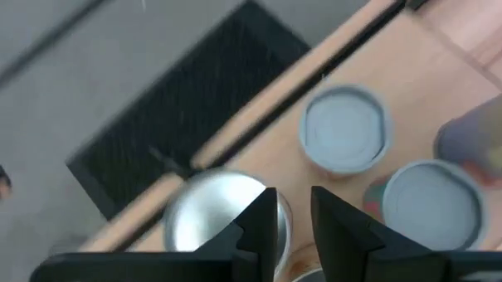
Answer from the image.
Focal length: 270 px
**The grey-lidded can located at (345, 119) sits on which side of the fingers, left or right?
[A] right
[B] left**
A

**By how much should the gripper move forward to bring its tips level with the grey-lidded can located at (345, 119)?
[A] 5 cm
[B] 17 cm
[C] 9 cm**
C

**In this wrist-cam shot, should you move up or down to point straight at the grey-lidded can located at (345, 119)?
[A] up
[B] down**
A

